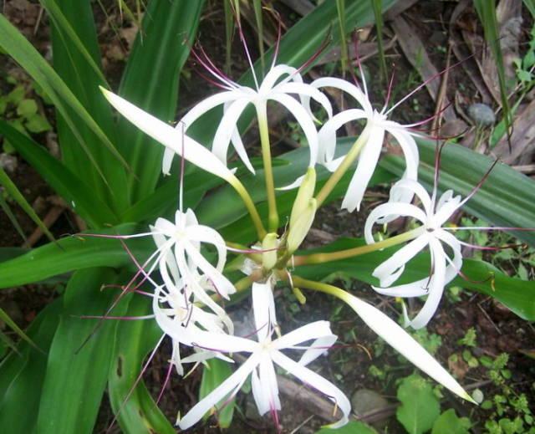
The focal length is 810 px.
Estimate how far the green flower stem near 267,165 lies from the small stone near 367,401 in the physical scene. Measure in cm. Reply in plain English. Straight-line distance, the small stone near 367,401 to the green flower stem near 267,165: 31.4 cm.
